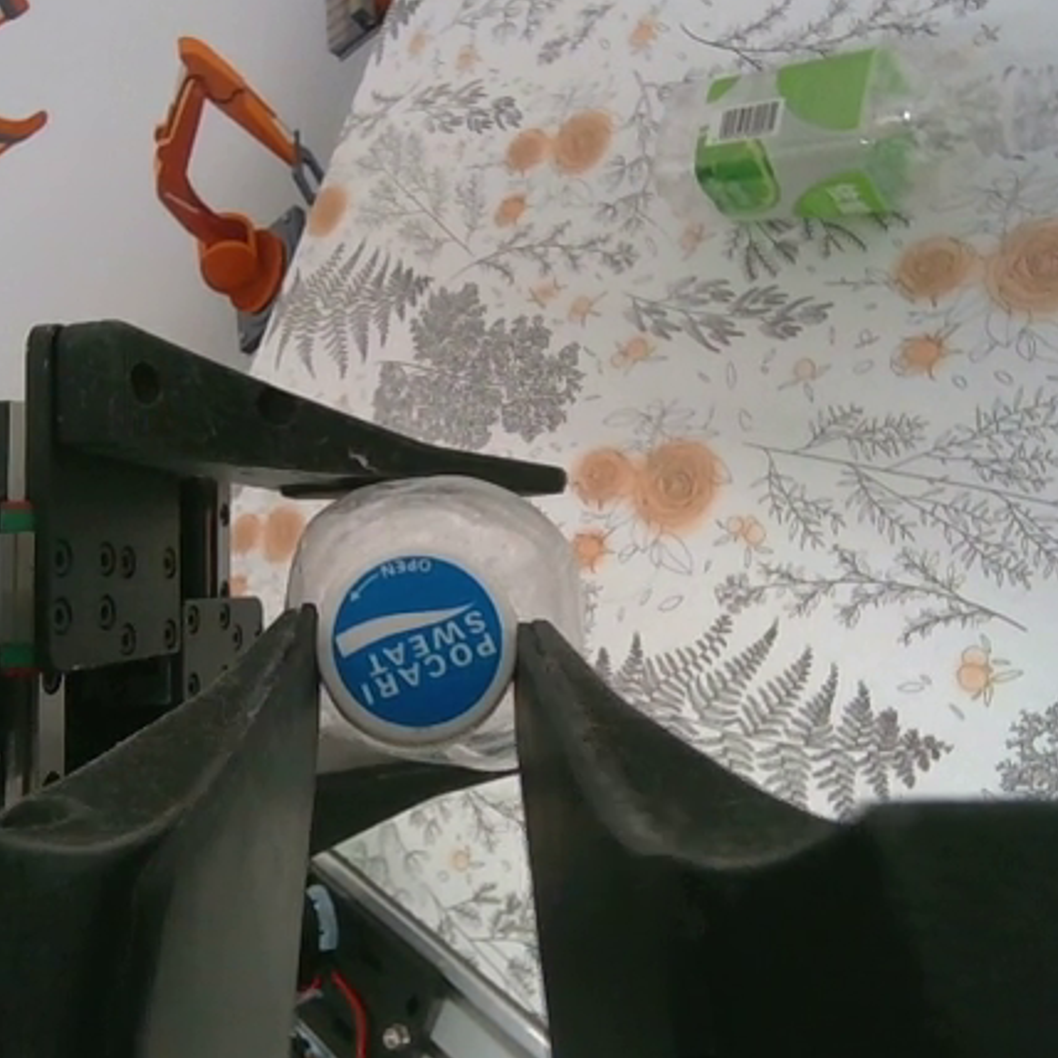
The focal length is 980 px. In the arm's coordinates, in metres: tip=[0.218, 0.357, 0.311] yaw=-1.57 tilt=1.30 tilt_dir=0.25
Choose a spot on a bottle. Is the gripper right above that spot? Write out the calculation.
Bottle: at (421, 574)
Where the gripper would land: (418, 635)
Gap right in the picture ≈ 0.009 m
Gap up in the picture ≈ 0.006 m
Picture right, in the arm's axes = (cos(yaw), sin(yaw)) = (cos(-1.57), sin(-1.57)) = (0.001, -1.000)
Picture up, in the arm's axes = (-sin(yaw), cos(yaw)) = (1.000, 0.001)
Move = gap right × picture right + gap up × picture up = 0.009 × (0.001, -1.000) + 0.006 × (1.000, 0.001) = (0.006, -0.009) m
Goal = tip + move = (0.218, 0.357) + (0.006, -0.009) = (0.224, 0.348) m
Length of the move = √(0.006² + (-0.009)²) = 0.011 m
Lined up (within 0.02 m)? 0.011 < 0.02, so yes
